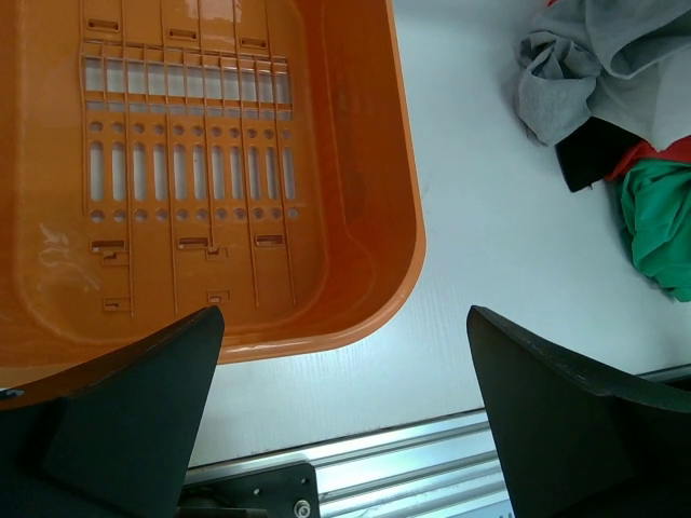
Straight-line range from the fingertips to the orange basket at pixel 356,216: 7.6 in.
